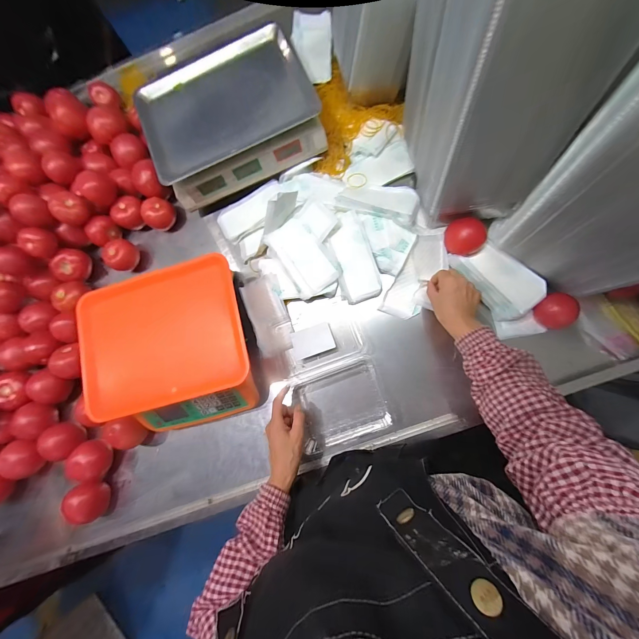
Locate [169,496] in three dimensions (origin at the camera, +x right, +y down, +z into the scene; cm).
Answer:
(-29.9, 35.2, 55.1)

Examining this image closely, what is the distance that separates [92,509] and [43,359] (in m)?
0.322

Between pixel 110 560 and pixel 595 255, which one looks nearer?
pixel 595 255

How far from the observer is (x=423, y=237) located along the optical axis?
20.69 inches

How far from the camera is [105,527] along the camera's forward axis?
0.547 metres

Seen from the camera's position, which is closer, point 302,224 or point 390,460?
point 390,460

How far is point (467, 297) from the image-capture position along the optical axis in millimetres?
462

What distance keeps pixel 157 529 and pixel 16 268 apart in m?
0.611

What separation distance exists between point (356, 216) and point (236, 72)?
0.392 m

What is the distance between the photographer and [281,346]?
555mm

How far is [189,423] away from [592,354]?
78.2 centimetres

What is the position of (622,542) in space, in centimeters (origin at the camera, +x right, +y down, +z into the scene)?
(18.7, 13.8, 17.1)

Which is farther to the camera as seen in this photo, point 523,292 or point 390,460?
point 523,292

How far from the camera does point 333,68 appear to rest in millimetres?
616

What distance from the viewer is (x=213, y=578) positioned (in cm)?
36.0

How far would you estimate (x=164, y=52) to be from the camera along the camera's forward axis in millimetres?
763

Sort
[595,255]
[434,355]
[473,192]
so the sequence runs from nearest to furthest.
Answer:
[595,255]
[473,192]
[434,355]

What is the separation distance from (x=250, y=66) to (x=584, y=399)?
1.466m

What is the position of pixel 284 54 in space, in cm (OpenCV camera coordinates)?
(-6.8, -52.0, 54.4)

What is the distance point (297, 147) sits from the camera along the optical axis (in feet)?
1.848

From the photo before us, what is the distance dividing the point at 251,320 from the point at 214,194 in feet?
0.927

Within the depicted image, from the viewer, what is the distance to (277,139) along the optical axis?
0.545m

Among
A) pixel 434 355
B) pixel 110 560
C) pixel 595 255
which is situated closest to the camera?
pixel 595 255
